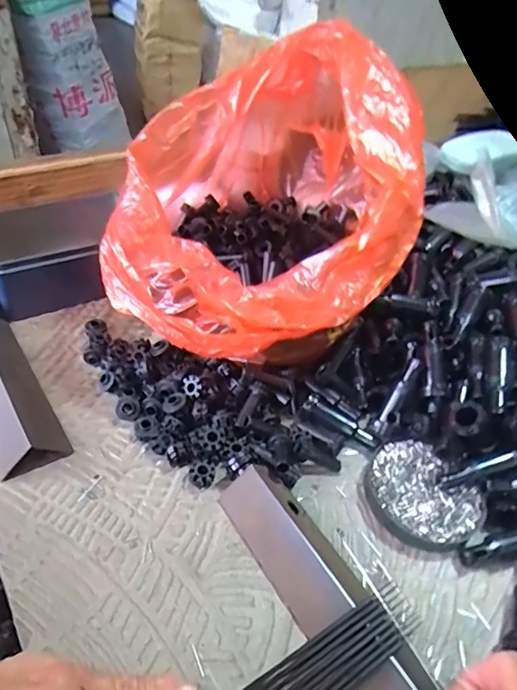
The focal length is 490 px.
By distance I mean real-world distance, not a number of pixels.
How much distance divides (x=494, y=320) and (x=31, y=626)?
1.343 feet

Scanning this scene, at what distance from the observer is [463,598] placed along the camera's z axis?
1.047 ft

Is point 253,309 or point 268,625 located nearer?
point 268,625

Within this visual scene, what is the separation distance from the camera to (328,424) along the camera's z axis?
0.390 metres

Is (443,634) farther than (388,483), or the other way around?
(388,483)

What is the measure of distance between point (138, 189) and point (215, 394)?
6.74 inches

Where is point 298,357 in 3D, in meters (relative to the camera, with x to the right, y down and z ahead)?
(0.033, 0.011, 0.411)

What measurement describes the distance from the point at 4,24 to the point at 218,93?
5.292 ft

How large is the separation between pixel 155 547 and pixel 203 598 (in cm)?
4.5

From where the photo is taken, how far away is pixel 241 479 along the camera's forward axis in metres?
0.341

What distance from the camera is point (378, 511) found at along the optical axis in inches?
13.68

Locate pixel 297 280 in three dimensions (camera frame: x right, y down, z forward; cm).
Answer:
(3.0, -5.0, 38.3)

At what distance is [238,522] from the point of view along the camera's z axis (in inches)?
13.20

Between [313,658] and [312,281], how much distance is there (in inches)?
9.66

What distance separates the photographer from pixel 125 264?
14.10 inches

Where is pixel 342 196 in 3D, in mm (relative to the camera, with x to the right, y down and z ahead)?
(93, -165, 548)

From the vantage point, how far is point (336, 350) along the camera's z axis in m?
0.430

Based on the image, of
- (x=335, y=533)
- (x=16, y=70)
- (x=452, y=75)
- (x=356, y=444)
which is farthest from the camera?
(x=16, y=70)

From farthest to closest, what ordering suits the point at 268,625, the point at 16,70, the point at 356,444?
1. the point at 16,70
2. the point at 356,444
3. the point at 268,625

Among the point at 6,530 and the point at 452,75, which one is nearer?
the point at 6,530

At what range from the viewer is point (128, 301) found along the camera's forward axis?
1.169 ft

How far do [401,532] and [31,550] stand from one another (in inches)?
9.58

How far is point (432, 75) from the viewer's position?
680 mm
